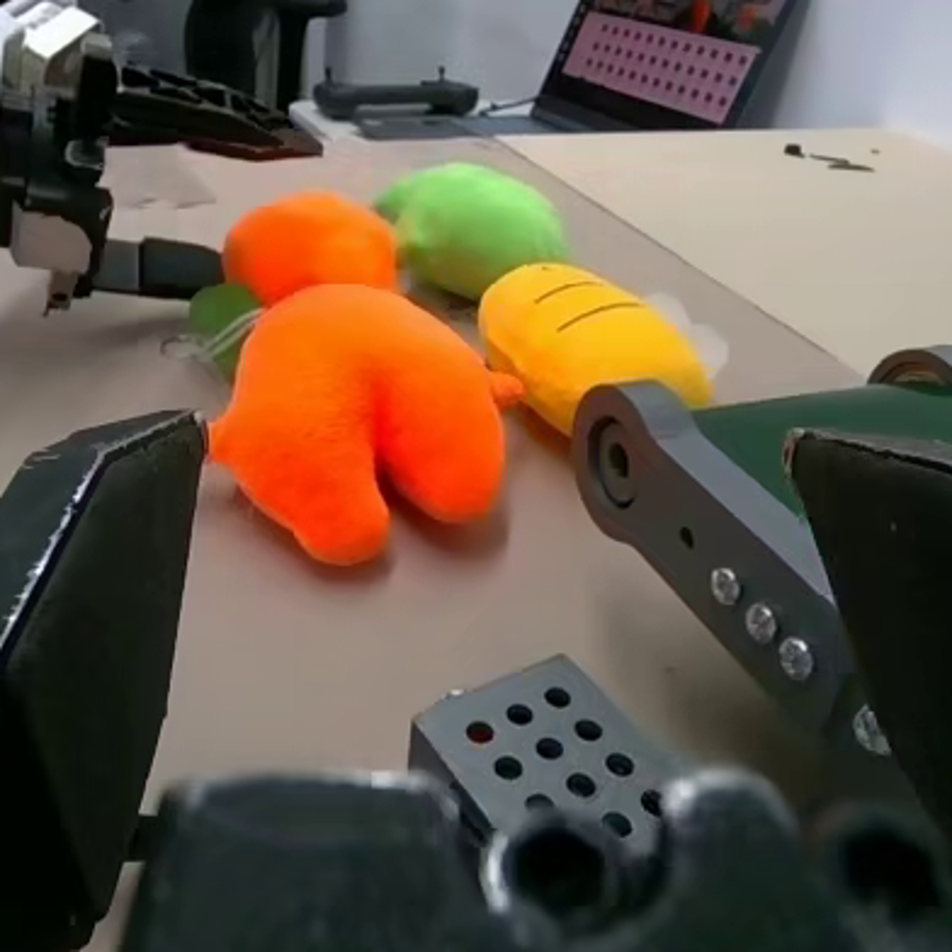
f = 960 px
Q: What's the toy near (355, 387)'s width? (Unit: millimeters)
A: 95 millimeters wide.
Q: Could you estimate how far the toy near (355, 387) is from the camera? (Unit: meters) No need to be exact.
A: The camera is 0.30 meters from the toy near (355, 387).
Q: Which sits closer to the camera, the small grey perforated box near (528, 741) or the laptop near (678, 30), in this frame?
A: the small grey perforated box
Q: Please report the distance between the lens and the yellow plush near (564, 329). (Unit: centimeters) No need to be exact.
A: I'd estimate 34 centimeters.
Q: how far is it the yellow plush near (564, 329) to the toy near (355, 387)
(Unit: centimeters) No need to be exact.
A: Roughly 9 centimeters in a straight line.
